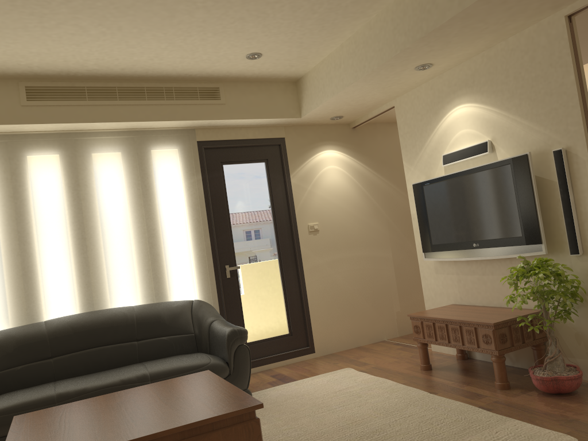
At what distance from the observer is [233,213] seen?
5434mm

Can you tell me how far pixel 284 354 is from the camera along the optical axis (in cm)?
545

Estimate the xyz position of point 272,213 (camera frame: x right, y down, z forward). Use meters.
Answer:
(-0.24, -0.08, 5.60)

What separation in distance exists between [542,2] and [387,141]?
3.04 m

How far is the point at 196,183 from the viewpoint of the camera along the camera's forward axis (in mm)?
5223

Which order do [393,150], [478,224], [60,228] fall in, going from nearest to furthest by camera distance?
[478,224]
[60,228]
[393,150]

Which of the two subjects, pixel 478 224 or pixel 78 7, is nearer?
pixel 78 7

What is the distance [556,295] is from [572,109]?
1.28m

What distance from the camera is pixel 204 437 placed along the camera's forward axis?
2455 millimetres

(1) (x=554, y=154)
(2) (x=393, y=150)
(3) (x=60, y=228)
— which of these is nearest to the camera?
(1) (x=554, y=154)

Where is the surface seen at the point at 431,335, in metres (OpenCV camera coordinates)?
(1.17, 0.98, 4.31)

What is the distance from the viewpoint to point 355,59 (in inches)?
175

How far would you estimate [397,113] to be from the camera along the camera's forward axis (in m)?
5.25

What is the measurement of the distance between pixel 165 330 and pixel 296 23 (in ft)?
9.32

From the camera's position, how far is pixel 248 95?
5.26 meters

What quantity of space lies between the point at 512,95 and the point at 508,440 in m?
2.52

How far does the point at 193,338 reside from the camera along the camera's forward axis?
15.1ft

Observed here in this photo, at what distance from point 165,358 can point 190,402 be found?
5.21 ft

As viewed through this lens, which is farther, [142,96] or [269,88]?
[269,88]

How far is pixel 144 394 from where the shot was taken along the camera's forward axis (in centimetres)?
310

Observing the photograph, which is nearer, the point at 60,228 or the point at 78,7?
the point at 78,7

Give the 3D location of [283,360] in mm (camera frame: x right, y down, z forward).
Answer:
(-107, 1494, 5443)

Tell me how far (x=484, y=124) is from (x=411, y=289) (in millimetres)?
2582
